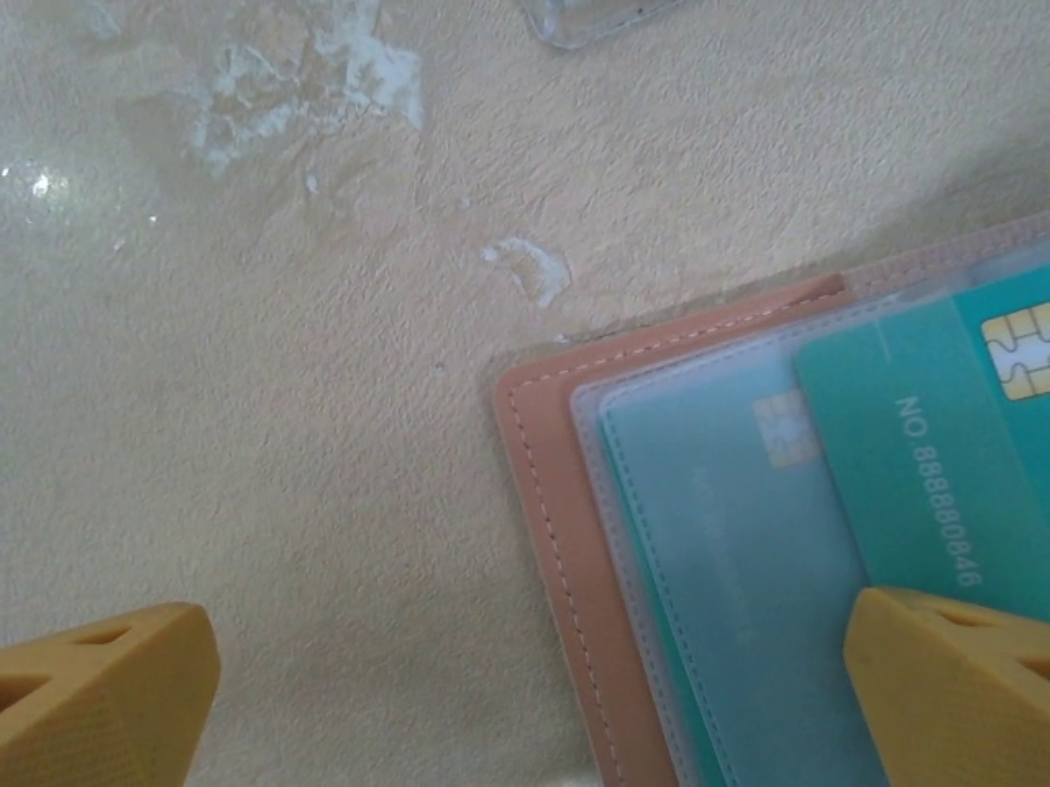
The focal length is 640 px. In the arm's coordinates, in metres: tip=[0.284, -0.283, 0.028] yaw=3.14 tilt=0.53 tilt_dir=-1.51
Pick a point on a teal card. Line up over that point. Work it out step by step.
Teal card: at (919, 476)
Where the gripper would land: (526, 602)
Gap right in the image ≈ 0.057 m
Gap up in the image ≈ 0.022 m
Image right, in the arm's axes = (cos(yaw), sin(yaw)) = (cos(3.14), sin(3.14)) = (-1.000, 0.002)
Image up, in the arm's axes = (-sin(yaw), cos(yaw)) = (-0.002, -1.000)
Move = gap right × image right + gap up × image up = 0.057 × (-1.000, 0.002) + 0.022 × (-0.002, -1.000) = (-0.057, -0.022) m
New position = tip + move = (0.284, -0.283) + (-0.057, -0.022) = (0.227, -0.305) m
Length of the move = √((-0.057)² + (-0.022)²) = 0.061 m
Lined up to begin with (within 0.02 m)? 0.061 ≥ 0.02, so no
